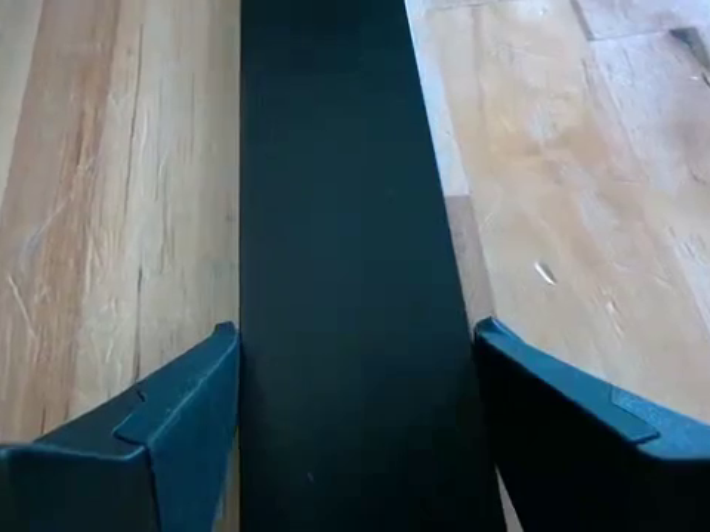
3D dist the spot at (18, 328) to the spot at (404, 163):
9.3 cm.
3D dist the spot at (394, 404) to the spot at (216, 247):
5.2 cm.
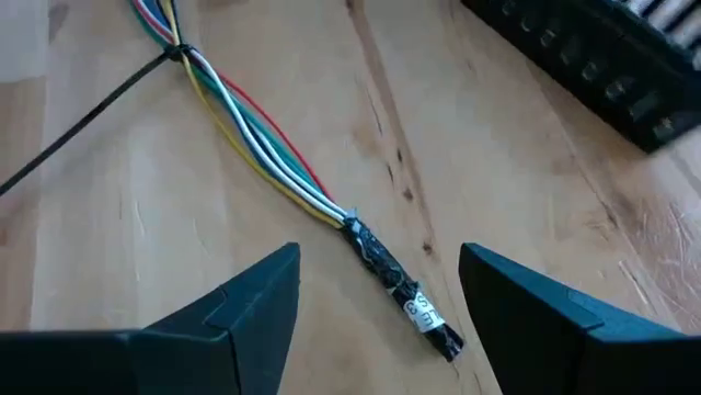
3D dist the spot at (531, 210) to the spot at (172, 137):
18.3 cm.
3D dist the spot at (16, 255) to the spot at (278, 281):
15.9 cm.
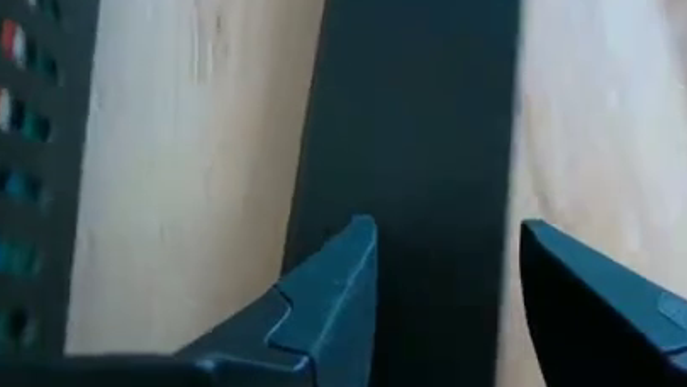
3D dist the spot at (234, 61) to the spot at (314, 309):
9.5 cm.
3D dist the spot at (368, 146) to the spot at (85, 364):
9.0 cm.
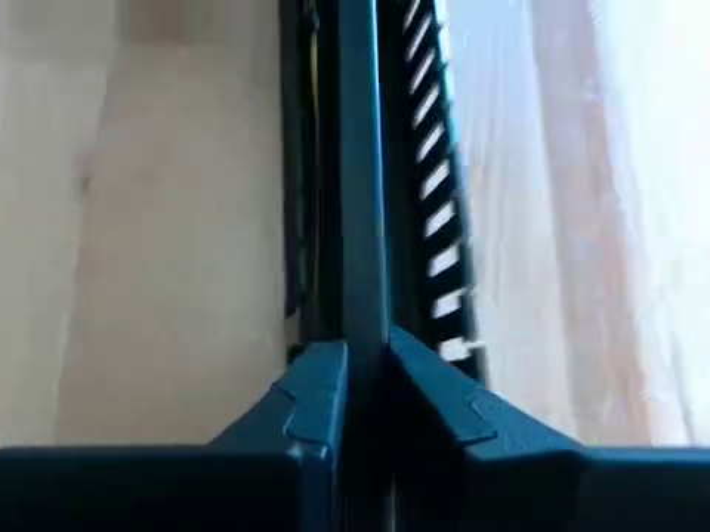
3D dist the spot at (589, 120) to the spot at (290, 334):
15.8 cm.
3D dist the spot at (422, 290) to the spot at (494, 204):
5.0 cm.
